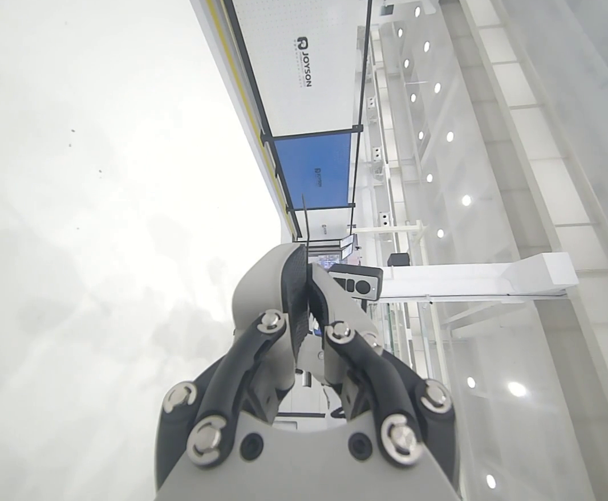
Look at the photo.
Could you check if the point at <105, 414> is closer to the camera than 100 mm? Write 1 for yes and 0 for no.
0
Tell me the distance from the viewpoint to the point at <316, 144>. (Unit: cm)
263.9
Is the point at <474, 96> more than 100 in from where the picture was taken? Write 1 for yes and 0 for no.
1
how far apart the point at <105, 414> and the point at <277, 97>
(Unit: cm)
247.8
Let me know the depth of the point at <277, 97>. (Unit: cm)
222.7
